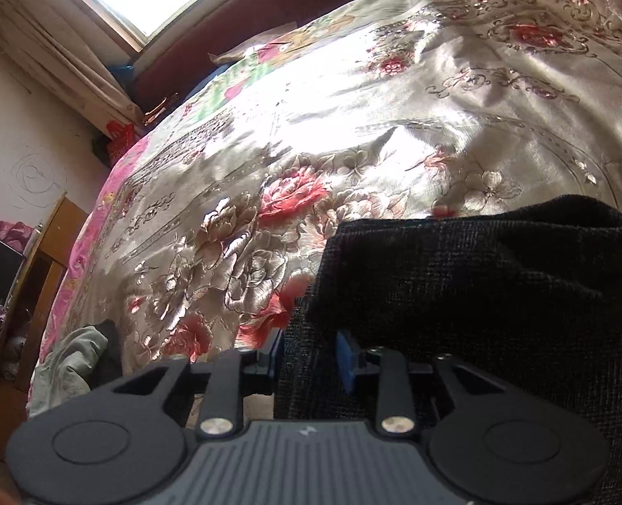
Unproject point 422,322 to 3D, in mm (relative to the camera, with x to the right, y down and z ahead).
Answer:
(55, 35, 144)

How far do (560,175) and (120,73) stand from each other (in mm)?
2497

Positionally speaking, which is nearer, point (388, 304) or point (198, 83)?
point (388, 304)

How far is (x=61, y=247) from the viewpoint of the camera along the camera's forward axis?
44.25 inches

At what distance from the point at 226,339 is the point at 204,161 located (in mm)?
386

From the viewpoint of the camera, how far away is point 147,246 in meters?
0.476

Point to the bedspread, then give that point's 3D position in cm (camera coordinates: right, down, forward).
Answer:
(351, 129), at (5.1, -15.5, 36.4)

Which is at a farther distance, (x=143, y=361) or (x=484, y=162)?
(x=143, y=361)

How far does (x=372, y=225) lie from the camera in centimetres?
17.1

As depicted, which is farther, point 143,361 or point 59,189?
point 59,189

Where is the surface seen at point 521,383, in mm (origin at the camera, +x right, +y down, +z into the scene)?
(100, 61, 111)

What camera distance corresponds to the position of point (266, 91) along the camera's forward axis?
585 mm

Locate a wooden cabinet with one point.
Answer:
(38, 275)

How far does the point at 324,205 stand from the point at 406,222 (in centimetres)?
16.5

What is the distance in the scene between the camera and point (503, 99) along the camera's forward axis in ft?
0.881

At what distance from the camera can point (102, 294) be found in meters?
0.466

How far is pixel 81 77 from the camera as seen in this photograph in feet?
4.781

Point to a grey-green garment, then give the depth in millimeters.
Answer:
[71, 357], 289 millimeters

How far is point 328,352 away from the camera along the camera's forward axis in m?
0.147

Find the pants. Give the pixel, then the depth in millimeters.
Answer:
[476,299], 129 millimeters

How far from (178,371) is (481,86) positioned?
40.8cm
